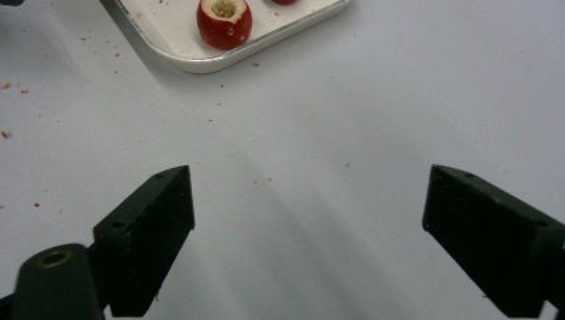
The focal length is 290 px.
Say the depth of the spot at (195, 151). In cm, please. approximately 14.7 cm
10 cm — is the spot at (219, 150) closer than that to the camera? no
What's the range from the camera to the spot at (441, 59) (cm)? approximately 19.7 cm
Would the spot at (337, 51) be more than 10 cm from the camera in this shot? yes
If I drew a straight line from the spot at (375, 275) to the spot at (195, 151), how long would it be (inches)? approximately 4.2 in
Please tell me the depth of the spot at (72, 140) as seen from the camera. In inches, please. approximately 5.5 in
